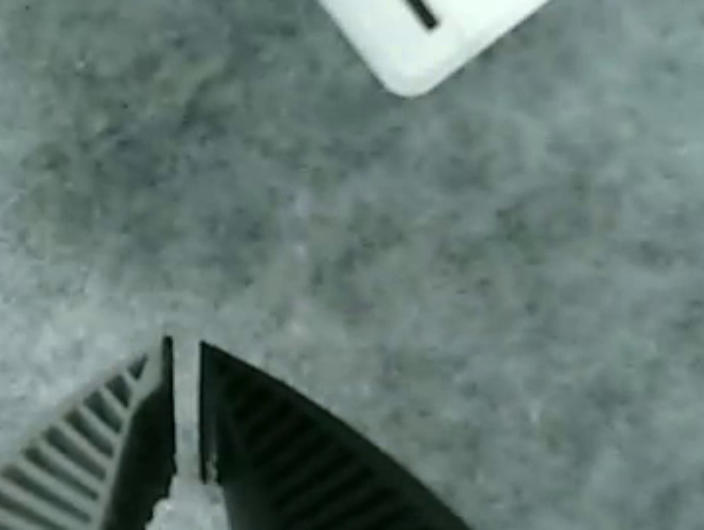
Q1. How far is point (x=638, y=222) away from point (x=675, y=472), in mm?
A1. Around 42 mm, point to point.

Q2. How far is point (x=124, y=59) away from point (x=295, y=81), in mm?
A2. Around 25 mm, point to point.

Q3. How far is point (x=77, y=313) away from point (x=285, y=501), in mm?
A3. Around 58 mm, point to point.

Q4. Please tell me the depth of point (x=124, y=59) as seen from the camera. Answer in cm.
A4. 12.7 cm, roughly.

